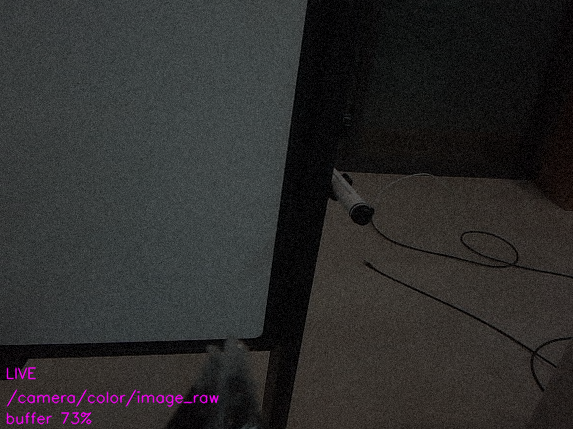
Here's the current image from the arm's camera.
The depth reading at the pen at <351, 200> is 32.0 cm.
